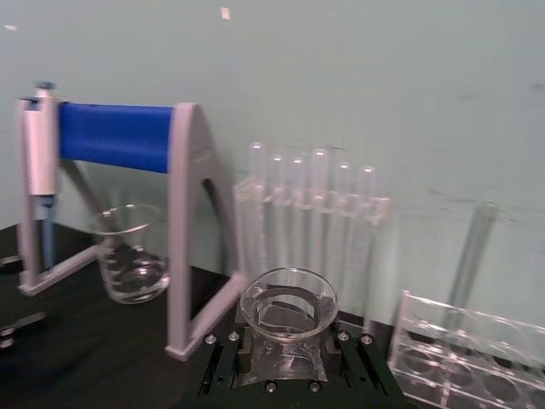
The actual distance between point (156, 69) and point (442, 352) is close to 49.1 cm.
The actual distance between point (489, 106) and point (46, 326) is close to 55.9 cm.
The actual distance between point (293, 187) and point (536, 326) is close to 28.3 cm.
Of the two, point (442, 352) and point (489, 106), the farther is point (442, 352).
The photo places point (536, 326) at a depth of 33.6 cm.
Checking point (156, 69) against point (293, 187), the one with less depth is point (293, 187).
